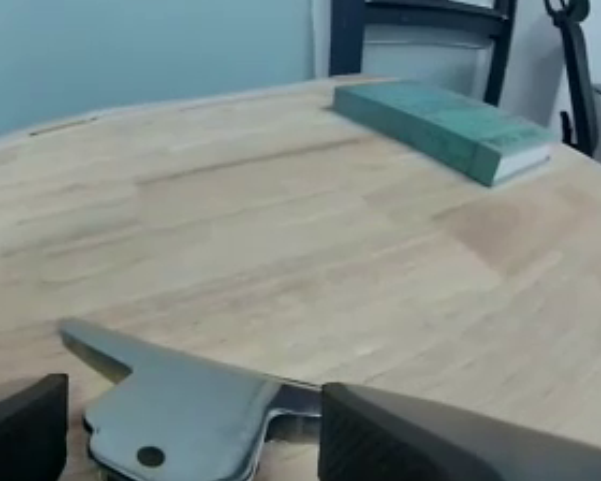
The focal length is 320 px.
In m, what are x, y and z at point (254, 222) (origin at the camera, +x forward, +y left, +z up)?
(0.240, 0.034, 0.014)

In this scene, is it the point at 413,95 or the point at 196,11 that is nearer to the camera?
the point at 413,95

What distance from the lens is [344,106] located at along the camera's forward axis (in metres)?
0.44

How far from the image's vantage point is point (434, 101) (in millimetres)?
409

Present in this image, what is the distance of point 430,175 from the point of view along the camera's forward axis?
32.2cm

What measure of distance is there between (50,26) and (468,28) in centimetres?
142.8

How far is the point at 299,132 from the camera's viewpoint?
0.39m

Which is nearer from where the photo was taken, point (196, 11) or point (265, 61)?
point (196, 11)

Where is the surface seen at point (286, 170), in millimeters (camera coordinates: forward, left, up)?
(309, 12, 66)

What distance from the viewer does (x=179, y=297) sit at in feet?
0.58

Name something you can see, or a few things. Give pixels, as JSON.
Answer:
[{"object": "metal clip", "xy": [174, 443]}]

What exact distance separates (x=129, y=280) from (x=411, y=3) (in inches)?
46.44

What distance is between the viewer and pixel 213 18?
73.6cm

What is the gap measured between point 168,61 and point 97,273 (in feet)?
2.55

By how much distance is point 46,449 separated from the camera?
0.06 metres

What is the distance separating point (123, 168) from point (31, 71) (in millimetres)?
632

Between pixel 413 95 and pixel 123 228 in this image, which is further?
pixel 413 95

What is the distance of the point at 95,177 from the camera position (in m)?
0.28
